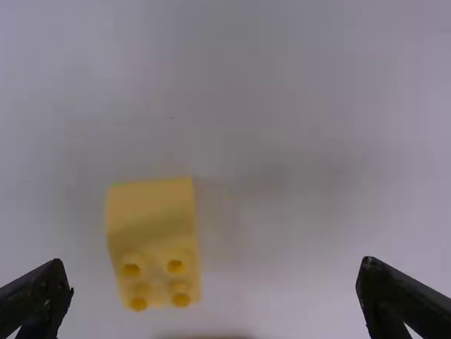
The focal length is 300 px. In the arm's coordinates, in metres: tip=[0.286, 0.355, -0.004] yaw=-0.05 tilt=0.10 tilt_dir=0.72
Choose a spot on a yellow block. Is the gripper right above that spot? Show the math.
Yellow block: pixel (151, 239)
Where the gripper would land: (208, 222)
Offset right in the image: about -0.020 m
Offset up in the image: about 0.009 m (as if seen from straight overhead; perspective puts the point's pixel below the landing spot)
Image right, in the arm's axes = (cos(yaw), sin(yaw)) = (cos(-0.05), sin(-0.05)) = (0.999, -0.050)
Image up, in the arm's axes = (-sin(yaw), cos(yaw)) = (0.050, 0.999)
Move = offset right * image right + offset up * image up = -0.020 * (0.999, -0.050) + 0.009 * (0.050, 0.999) = (-0.020, 0.010) m
Target = tip + move = (0.286, 0.355) + (-0.020, 0.010) = (0.266, 0.365) m
Distance to move = sqrt((-0.020)^2 + 0.010^2) = 0.022 m
Lined up (within 0.02 m)? 0.022 >= 0.02, so no
